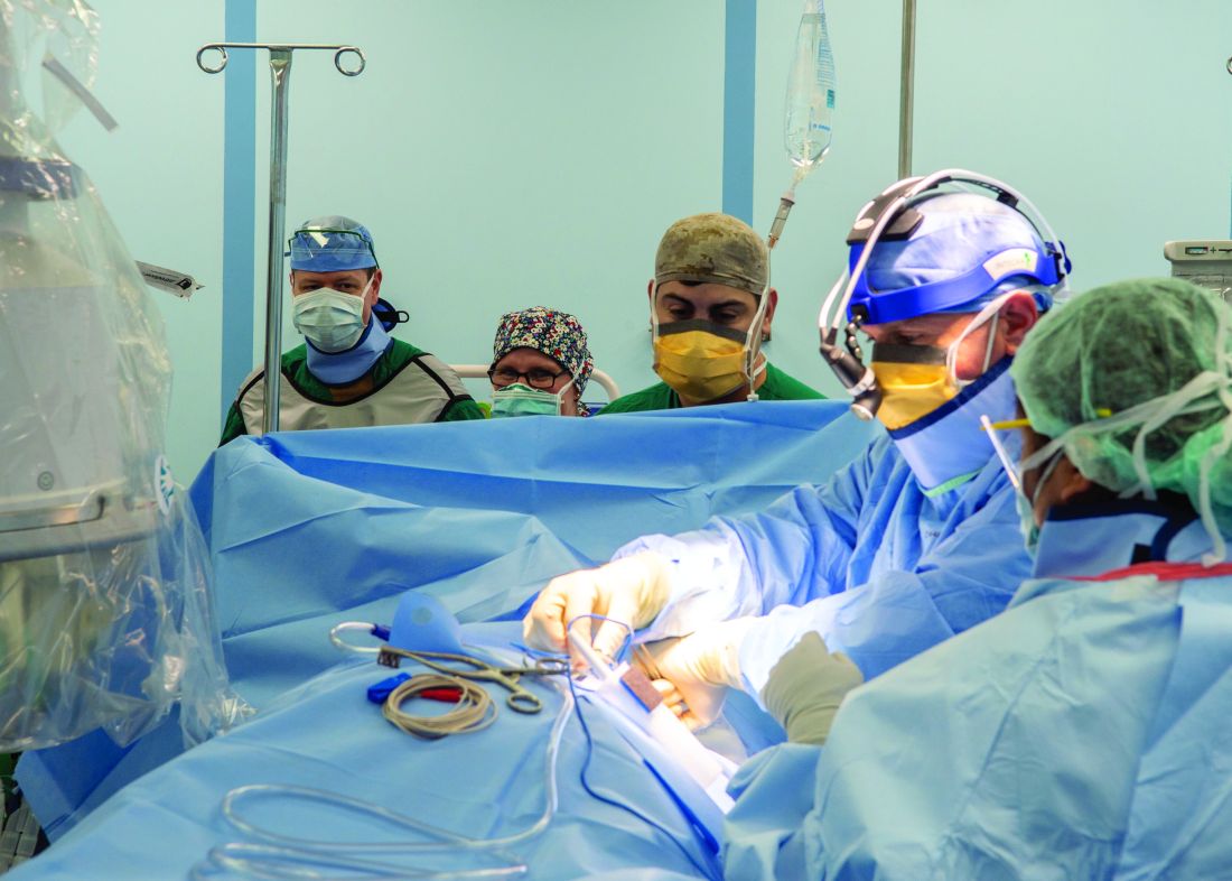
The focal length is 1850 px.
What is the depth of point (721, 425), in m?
2.257
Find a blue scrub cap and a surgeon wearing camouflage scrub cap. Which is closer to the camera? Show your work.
Blue scrub cap: pixel (953, 260), depth ≈ 180.1 cm
Surgeon wearing camouflage scrub cap: pixel (712, 320), depth ≈ 247.8 cm
Compare the depths: 180.1 < 247.8
Closer: blue scrub cap
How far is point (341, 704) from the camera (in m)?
1.610
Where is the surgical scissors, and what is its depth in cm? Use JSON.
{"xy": [483, 673], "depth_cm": 169.6}
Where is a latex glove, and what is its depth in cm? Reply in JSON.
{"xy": [603, 597], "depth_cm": 190.6}
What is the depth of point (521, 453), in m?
2.210
